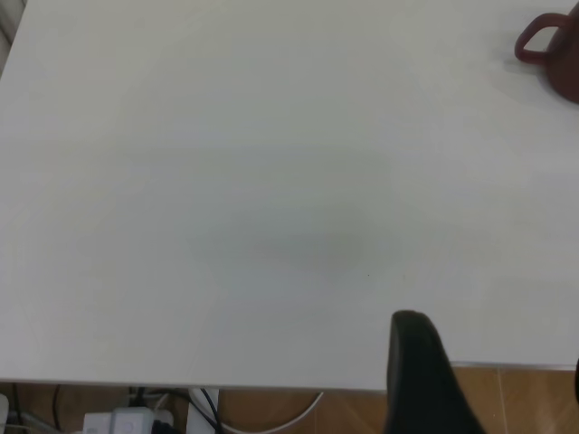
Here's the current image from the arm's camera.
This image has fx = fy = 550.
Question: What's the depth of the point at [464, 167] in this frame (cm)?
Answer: 52.8 centimeters

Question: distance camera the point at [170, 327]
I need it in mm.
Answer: 462 millimeters

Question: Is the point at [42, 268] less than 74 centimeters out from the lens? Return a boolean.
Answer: true

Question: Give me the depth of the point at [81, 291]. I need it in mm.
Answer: 475 millimeters

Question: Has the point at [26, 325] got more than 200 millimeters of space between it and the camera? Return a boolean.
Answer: true

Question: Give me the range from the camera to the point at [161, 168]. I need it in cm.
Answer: 52.5 centimeters

